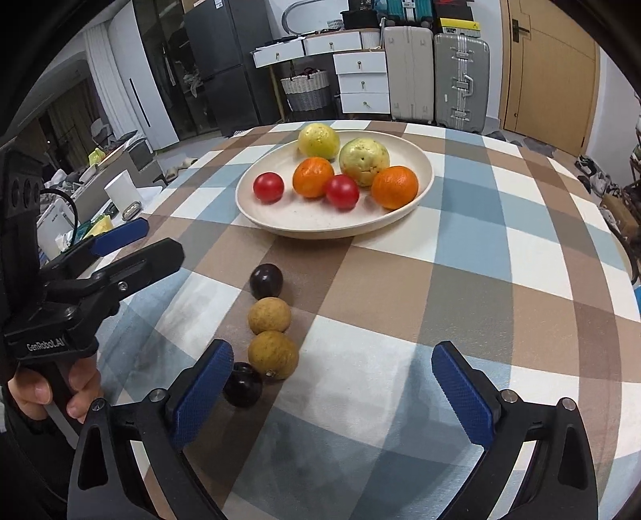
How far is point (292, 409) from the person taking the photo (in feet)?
0.406

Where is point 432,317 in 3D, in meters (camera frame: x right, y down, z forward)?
(0.063, 0.025, 0.145)

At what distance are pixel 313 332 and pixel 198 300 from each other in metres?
0.104

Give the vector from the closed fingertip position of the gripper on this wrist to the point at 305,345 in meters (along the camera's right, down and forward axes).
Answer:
(-0.017, 0.005, 0.018)

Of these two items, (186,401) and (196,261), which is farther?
(196,261)

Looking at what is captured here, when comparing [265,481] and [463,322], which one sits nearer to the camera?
[265,481]

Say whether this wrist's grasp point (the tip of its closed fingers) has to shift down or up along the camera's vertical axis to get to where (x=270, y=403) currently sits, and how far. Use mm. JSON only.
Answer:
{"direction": "down", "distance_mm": 37}

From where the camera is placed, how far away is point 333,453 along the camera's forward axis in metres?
0.106

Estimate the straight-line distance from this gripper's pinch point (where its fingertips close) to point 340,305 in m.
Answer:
0.037

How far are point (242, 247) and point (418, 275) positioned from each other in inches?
5.93

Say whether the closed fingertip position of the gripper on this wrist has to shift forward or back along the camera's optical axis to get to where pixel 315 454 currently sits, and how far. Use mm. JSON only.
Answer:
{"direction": "back", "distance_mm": 23}

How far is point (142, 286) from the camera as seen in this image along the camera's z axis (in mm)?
97

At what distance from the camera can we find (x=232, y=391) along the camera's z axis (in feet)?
0.363

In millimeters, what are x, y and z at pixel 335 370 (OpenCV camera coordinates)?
(2, 53, 135)

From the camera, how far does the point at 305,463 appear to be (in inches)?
4.06

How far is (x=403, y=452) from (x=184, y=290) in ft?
0.682

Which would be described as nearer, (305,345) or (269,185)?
(305,345)

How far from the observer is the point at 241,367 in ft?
0.396

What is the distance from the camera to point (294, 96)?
1433 mm

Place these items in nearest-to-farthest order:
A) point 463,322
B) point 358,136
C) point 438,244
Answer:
point 463,322 < point 438,244 < point 358,136

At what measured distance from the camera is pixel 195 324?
0.552 ft

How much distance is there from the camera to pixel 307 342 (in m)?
0.148

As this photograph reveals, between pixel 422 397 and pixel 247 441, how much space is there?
0.337 feet

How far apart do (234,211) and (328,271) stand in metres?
0.146

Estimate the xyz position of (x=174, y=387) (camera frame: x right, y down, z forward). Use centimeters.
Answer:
(-5.6, 3.9, 6.8)

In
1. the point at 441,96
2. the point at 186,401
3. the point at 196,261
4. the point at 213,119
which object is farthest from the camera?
the point at 213,119

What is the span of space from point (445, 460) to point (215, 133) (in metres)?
2.841
